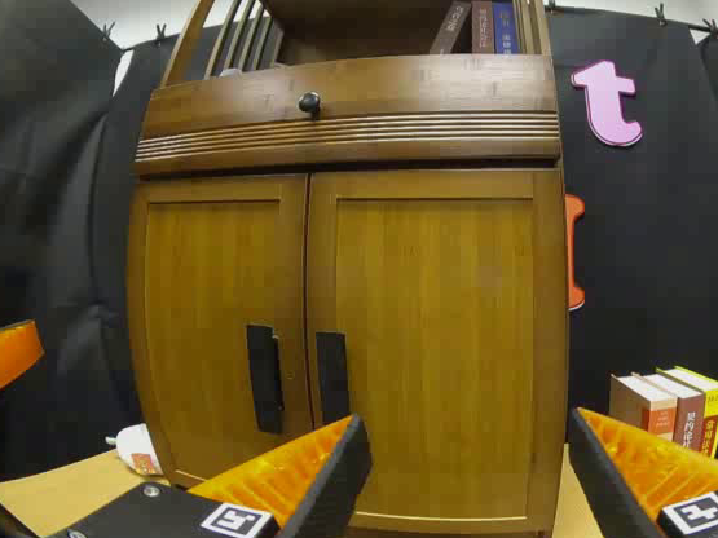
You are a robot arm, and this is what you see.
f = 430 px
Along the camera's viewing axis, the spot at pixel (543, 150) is 40 centimeters out.
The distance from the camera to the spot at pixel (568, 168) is 90 centimeters.
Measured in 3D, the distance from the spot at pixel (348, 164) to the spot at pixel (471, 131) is 15 centimeters.
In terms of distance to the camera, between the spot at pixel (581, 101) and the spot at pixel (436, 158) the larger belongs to the spot at pixel (581, 101).
